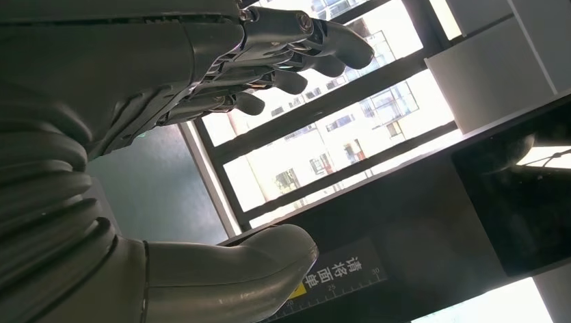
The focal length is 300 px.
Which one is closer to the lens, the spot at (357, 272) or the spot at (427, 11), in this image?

the spot at (357, 272)

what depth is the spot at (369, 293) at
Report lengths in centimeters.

28.5 cm

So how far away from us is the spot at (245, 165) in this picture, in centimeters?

196.1 cm

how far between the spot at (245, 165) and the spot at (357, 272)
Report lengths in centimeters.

170.9 cm

